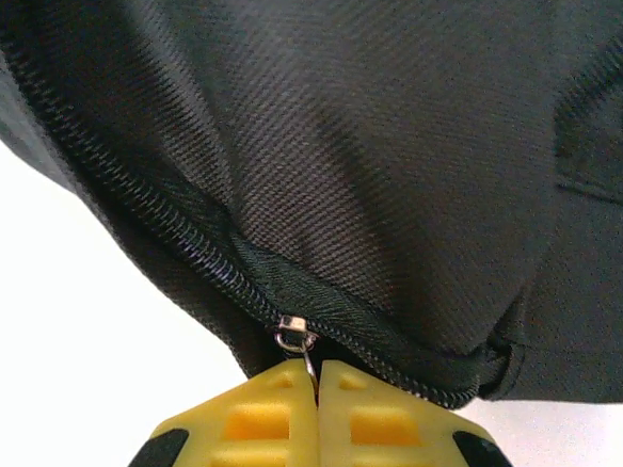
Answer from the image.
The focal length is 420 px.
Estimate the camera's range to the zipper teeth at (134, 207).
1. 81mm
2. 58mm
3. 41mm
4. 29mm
1

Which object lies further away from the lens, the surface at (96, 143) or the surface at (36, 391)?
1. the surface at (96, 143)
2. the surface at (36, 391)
2

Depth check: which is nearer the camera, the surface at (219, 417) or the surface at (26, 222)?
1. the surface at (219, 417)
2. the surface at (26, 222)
1

